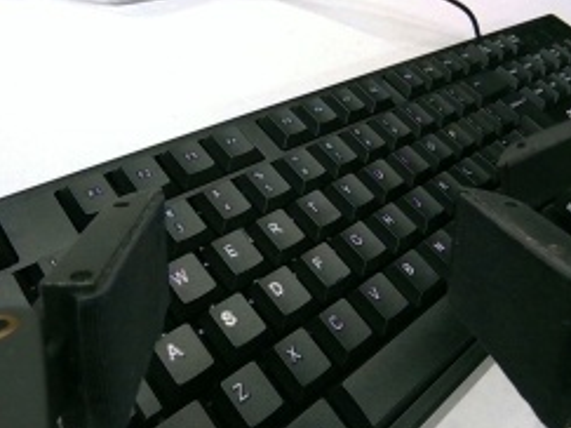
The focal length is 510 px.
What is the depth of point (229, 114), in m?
0.243
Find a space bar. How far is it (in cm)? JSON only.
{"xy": [374, 393], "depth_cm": 14.7}
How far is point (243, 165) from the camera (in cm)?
19.6
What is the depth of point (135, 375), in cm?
8.5
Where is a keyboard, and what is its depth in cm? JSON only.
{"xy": [316, 349], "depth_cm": 15.1}
